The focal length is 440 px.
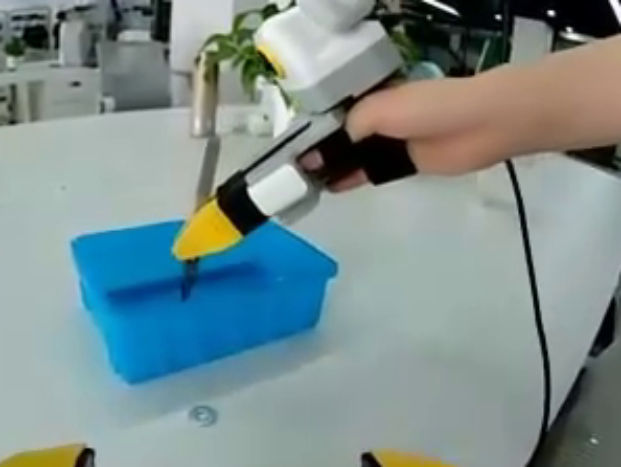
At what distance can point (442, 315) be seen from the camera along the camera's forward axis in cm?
38.4

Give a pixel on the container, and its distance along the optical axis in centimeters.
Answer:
(203, 300), 25.8 centimeters

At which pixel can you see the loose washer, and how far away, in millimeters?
(203, 413), 242 millimeters

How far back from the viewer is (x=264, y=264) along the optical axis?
0.395 metres

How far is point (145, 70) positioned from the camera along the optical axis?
245.5cm

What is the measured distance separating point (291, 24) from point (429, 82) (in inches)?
3.38

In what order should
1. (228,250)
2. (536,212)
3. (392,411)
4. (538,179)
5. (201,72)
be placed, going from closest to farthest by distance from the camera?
(392,411)
(228,250)
(536,212)
(201,72)
(538,179)

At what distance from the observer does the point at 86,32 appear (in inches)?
107.61

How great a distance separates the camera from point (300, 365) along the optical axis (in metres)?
0.299

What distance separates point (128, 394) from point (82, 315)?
0.097m

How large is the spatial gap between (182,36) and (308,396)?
360.9 cm

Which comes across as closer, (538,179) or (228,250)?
(228,250)

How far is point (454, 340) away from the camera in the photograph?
0.350 m

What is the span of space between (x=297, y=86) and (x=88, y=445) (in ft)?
0.782

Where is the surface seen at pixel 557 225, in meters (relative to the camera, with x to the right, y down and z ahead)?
(0.436, -0.015, 0.687)

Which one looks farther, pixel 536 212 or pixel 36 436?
pixel 536 212

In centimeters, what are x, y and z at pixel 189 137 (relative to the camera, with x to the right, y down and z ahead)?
(-24.8, -20.2, 87.8)

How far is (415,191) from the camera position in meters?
0.724

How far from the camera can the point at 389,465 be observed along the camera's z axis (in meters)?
0.098
